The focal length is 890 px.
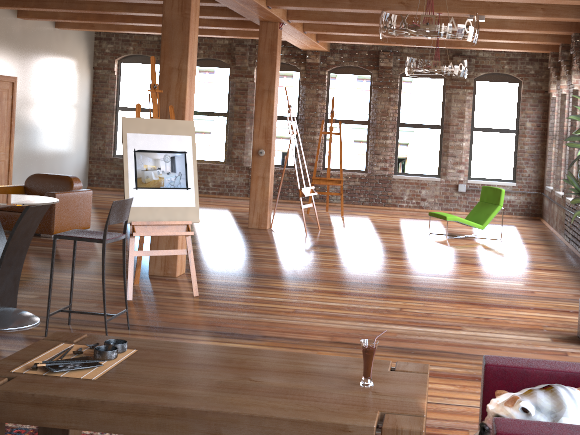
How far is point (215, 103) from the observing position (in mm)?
18378

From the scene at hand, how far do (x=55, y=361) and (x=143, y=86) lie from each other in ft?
50.6

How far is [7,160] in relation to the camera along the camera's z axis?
15427mm

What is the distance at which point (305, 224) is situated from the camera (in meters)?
13.0

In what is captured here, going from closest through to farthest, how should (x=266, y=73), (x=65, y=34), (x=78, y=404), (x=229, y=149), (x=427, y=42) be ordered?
(x=78, y=404) → (x=427, y=42) → (x=266, y=73) → (x=65, y=34) → (x=229, y=149)

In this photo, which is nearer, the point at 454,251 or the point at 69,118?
the point at 454,251

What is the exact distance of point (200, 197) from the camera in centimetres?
1811

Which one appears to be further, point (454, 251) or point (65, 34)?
point (65, 34)

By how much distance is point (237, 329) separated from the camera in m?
6.89

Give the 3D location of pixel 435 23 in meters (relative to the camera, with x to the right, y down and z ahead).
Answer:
(1.10, -1.47, 6.60)

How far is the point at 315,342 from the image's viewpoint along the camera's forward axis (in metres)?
6.59

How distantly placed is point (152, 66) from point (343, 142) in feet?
33.0

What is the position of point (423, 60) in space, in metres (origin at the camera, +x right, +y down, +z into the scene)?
(1.67, -1.97, 10.92)

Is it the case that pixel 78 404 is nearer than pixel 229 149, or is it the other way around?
pixel 78 404

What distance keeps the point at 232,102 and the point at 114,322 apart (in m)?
11.7

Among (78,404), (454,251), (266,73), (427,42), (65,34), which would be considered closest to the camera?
(78,404)

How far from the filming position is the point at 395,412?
331 cm

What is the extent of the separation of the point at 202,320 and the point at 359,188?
11.0 meters

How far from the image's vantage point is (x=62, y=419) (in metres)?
3.36

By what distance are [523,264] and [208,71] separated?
30.8 feet

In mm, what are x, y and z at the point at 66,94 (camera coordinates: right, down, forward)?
(-4339, -2402, 17417)

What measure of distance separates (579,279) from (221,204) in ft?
27.1

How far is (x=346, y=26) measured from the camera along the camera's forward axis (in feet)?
46.7
